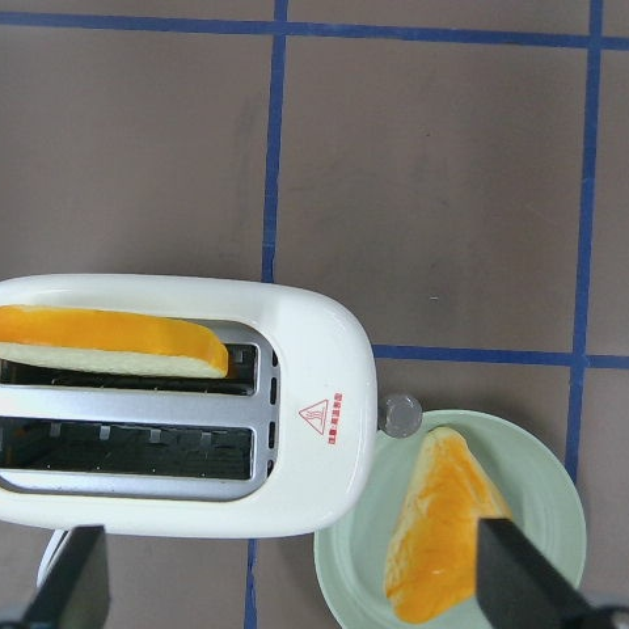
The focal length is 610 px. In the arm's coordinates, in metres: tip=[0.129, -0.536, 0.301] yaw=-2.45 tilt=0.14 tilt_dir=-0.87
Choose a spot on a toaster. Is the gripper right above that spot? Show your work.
Toaster: at (258, 451)
Going straight down, the gripper lands at: (268, 438)
Gap right in the picture: about -0.005 m
Gap up in the picture: about -0.006 m
Picture right, in the arm's axes = (cos(yaw), sin(yaw)) = (cos(-2.45), sin(-2.45)) = (-0.770, -0.638)
Picture up, in the arm's axes = (-sin(yaw), cos(yaw)) = (0.638, -0.770)
Move = gap right * picture right + gap up * picture up = -0.005 * (-0.770, -0.638) + (-0.006) * (0.638, -0.770) = (0.000, 0.008) m
Target = tip + move = (0.129, -0.536) + (0.000, 0.008) = (0.129, -0.528) m
Distance to move = sqrt(0.000^2 + 0.008^2) = 0.008 m
Lined up (within 0.02 m)? 0.008 < 0.02, so yes
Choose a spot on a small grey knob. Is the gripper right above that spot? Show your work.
Small grey knob: at (401, 413)
Going straight down, the gripper lands at: (268, 438)
Gap right in the picture: about 0.072 m
Gap up in the picture: about 0.008 m
Picture right, in the arm's axes = (cos(yaw), sin(yaw)) = (cos(-2.45), sin(-2.45)) = (-0.770, -0.638)
Picture up, in the arm's axes = (-sin(yaw), cos(yaw)) = (0.638, -0.770)
Move = gap right * picture right + gap up * picture up = 0.072 * (-0.770, -0.638) + 0.008 * (0.638, -0.770) = (-0.050, -0.052) m
Target = tip + move = (0.129, -0.536) + (-0.050, -0.052) = (0.079, -0.588) m
Distance to move = sqrt((-0.050)^2 + (-0.052)^2) = 0.072 m
Lined up (within 0.02 m)? 0.072 >= 0.02, so no
